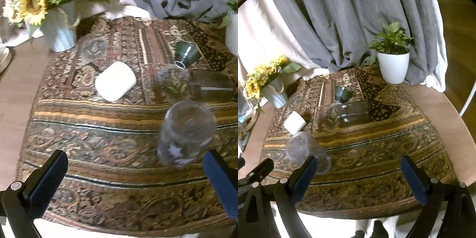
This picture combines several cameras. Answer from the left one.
Q: Can you tell me whether the dark green cup @ (184, 54) or the white cup @ (116, 80) is closer to the camera? Return JSON.
A: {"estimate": "white cup"}
Q: Given the sunflower vase @ (59, 29) and the patterned cloth @ (110, 137), return the one farther from the camera. Return JSON.
A: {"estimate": "sunflower vase"}
Q: From this photo, how wide is the white cup @ (116, 80) (mm)? Return JSON.
A: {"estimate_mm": 85}
